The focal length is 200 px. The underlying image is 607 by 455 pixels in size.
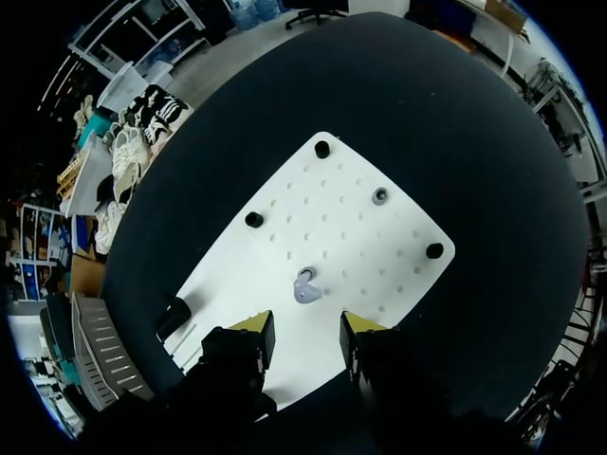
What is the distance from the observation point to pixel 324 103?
0.17 meters

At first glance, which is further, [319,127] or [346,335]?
[319,127]

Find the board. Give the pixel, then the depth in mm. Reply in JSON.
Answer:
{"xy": [379, 255], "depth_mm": 144}

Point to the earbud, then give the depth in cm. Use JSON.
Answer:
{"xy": [305, 285], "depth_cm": 12.1}

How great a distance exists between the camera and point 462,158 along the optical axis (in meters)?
0.14

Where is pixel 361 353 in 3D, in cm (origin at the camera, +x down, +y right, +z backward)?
(5.0, 2.3, -7.5)

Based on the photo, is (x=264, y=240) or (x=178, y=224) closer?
(x=264, y=240)

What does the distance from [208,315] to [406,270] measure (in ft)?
0.59

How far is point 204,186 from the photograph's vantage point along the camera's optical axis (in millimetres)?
187

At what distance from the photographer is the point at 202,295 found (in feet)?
0.55

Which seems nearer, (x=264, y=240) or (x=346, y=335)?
(x=346, y=335)

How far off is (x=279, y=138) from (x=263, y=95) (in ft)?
0.25

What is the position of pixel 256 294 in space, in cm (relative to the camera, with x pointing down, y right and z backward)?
(4.7, -4.2, -15.7)

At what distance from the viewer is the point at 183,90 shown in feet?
4.25

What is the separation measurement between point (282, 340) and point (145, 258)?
20.6cm

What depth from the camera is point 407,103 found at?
0.16 metres

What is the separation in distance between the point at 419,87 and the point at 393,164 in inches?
4.92

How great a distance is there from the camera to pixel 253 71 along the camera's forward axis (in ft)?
0.65

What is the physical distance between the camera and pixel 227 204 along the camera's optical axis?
0.18m
